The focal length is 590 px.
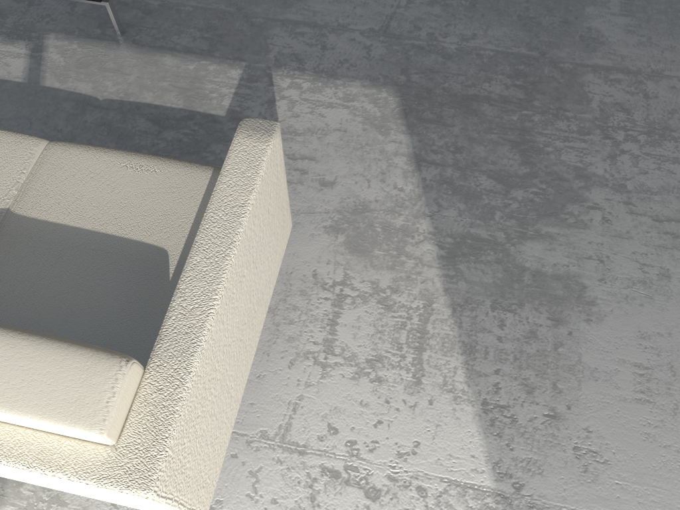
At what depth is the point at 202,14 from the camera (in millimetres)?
2343

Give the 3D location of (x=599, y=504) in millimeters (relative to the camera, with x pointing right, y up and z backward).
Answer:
(647, -622, -1469)

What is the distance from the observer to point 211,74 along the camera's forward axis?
2183mm

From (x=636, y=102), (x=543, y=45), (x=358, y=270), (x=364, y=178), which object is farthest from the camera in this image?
(x=543, y=45)

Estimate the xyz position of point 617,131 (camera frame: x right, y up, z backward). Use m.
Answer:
(0.97, 0.43, -2.06)

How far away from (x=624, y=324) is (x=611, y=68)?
3.43ft

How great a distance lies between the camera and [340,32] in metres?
2.30

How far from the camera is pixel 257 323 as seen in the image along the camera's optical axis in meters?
1.46

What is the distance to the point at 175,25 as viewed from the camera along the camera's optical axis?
2.31m

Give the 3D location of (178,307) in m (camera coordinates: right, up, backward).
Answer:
(-0.30, -0.10, -1.08)

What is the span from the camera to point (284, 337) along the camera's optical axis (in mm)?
1680

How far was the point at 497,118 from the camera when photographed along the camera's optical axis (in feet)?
6.84

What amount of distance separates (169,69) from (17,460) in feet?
5.31

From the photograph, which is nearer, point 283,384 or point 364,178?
point 283,384

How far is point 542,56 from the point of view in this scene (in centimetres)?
223

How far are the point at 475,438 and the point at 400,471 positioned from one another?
216 mm

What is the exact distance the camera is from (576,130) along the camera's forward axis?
2.06 m

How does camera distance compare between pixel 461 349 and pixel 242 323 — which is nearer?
pixel 242 323

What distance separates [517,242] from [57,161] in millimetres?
1335

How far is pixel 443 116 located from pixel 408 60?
298 mm

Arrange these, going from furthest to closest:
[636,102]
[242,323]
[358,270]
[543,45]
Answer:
1. [543,45]
2. [636,102]
3. [358,270]
4. [242,323]

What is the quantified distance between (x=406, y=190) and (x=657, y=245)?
0.80 metres

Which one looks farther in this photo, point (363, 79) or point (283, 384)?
point (363, 79)
